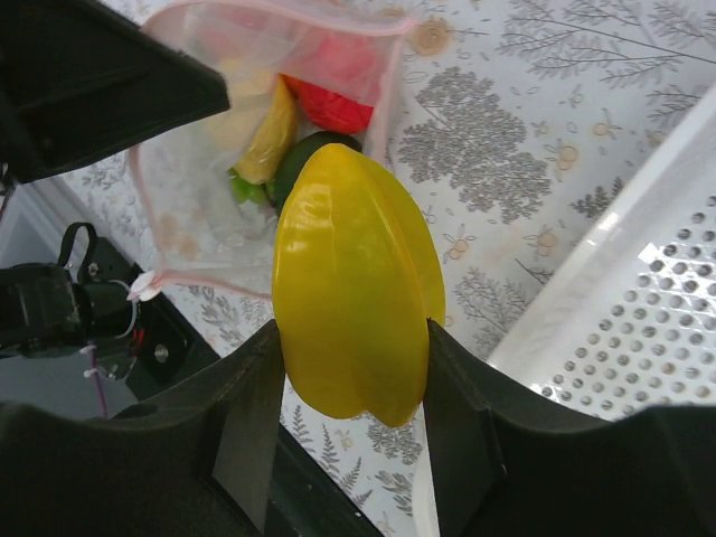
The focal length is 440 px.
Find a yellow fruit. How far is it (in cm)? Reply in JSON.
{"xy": [359, 288], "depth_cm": 12.2}
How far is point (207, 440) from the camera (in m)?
0.068
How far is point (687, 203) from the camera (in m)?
0.262
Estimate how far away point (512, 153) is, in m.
0.314
